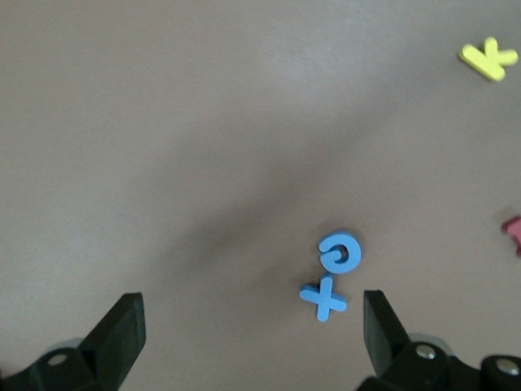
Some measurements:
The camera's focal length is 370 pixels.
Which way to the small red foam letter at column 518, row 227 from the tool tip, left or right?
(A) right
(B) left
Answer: (A)
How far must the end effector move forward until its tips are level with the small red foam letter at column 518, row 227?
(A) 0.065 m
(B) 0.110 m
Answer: (B)
